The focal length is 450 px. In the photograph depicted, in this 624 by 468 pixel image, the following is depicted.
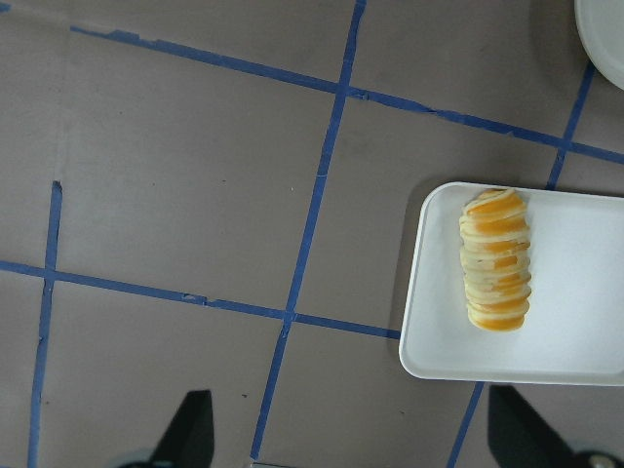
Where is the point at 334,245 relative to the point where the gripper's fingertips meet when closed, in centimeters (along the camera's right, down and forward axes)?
(1.0, -4.6, 30.7)

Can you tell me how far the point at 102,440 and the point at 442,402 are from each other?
38.5 centimetres

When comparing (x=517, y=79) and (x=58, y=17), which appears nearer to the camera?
(x=58, y=17)

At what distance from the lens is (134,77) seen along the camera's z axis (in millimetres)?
414

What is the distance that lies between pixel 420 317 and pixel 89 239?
350 millimetres

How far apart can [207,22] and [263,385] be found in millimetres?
371

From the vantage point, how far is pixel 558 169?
466mm

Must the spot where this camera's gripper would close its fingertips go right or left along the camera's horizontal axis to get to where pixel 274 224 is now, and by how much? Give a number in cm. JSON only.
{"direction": "left", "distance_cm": 5.2}

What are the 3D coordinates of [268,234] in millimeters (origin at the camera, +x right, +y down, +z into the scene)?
(-46, 0, 460)

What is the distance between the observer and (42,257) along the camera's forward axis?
44.8 cm

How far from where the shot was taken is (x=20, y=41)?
0.40 m

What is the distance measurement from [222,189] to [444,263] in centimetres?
24.1

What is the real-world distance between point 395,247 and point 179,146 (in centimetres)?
23.7

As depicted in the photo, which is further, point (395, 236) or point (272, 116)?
point (395, 236)

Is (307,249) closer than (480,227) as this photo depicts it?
No

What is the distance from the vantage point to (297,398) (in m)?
0.51

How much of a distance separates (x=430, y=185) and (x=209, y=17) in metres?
0.26

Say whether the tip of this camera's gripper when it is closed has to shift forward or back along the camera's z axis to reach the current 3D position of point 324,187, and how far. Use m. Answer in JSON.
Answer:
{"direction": "forward", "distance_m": 0.292}

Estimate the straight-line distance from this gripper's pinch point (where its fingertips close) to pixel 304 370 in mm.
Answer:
352

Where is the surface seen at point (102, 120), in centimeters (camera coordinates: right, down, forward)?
(-19.6, -10.6, 42.1)

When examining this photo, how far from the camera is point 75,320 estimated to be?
46.6 cm

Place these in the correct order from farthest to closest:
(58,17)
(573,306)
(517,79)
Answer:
(573,306), (517,79), (58,17)

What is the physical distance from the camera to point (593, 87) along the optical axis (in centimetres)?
44.8

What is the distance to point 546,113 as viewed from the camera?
45.1 cm

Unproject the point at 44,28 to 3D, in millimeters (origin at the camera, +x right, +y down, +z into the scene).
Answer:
(-238, -182, 398)

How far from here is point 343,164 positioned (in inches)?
17.63

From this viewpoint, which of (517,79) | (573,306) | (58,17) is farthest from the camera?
(573,306)
